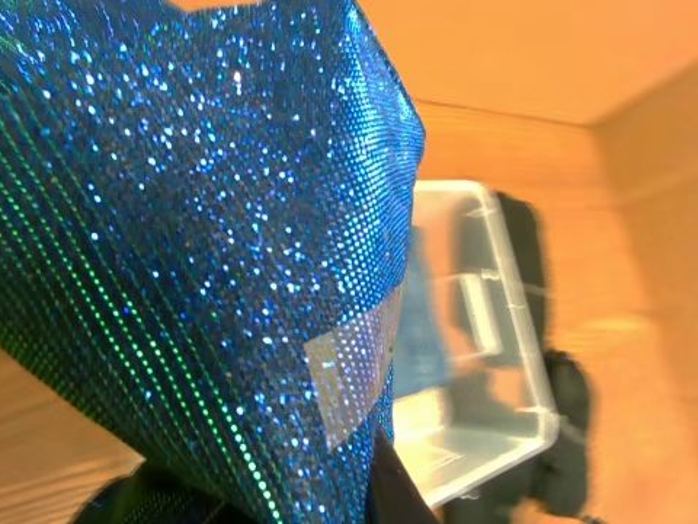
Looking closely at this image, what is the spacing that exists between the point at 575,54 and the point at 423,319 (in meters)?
0.43

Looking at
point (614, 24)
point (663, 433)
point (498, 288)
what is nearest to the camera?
point (498, 288)

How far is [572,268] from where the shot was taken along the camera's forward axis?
0.80m

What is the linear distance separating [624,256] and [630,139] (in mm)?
209

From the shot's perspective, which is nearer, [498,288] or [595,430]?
[498,288]

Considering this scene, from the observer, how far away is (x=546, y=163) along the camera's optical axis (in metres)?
0.83

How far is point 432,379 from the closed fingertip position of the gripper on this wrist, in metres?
0.45

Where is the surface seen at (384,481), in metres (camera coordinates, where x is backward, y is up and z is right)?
(-0.064, -0.030, 0.005)

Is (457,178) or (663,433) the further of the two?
(663,433)

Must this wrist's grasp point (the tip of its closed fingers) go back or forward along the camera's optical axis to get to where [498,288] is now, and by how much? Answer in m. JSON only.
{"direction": "forward", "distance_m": 0.407}

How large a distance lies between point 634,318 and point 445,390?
1.578 feet

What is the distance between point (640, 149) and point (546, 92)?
0.773 feet

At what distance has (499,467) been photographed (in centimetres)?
42.9

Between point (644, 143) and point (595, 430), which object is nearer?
point (595, 430)

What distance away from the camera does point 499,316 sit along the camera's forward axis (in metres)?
0.50

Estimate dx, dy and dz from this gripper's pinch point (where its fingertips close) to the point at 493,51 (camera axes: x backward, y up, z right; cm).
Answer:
(-51.1, 30.1, 18.8)

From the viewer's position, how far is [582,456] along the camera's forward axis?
0.68 m

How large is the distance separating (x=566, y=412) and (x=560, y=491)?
0.10 metres

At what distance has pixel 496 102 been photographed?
74.5 centimetres

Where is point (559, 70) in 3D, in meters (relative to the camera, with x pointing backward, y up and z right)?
(-0.681, 0.272, 0.298)

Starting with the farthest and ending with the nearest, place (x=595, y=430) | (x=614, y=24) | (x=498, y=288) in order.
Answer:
(x=595, y=430), (x=614, y=24), (x=498, y=288)

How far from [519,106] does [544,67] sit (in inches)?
4.27

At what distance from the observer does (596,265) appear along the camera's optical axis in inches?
33.06

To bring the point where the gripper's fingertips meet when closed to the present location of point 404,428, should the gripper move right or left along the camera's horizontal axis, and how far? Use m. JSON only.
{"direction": "right", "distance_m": 0.067}

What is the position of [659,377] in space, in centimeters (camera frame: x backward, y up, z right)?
(-82.5, -19.9, 53.2)

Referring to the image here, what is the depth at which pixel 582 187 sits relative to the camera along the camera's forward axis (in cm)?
87.9

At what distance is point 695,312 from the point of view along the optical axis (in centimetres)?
78.5
